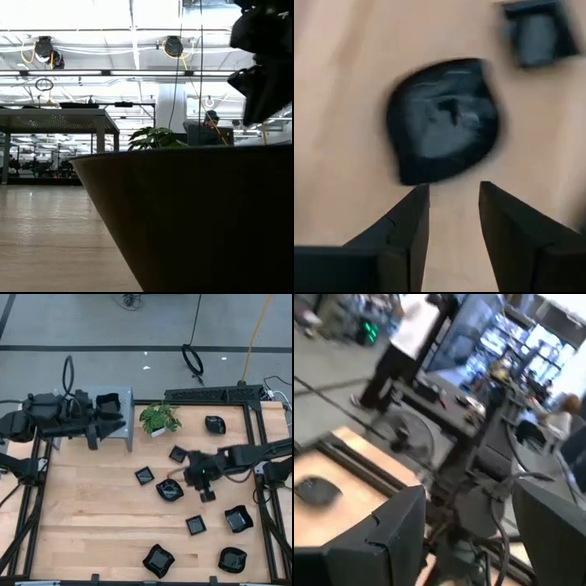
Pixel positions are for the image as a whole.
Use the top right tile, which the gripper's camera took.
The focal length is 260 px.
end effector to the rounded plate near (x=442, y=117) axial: 10 cm
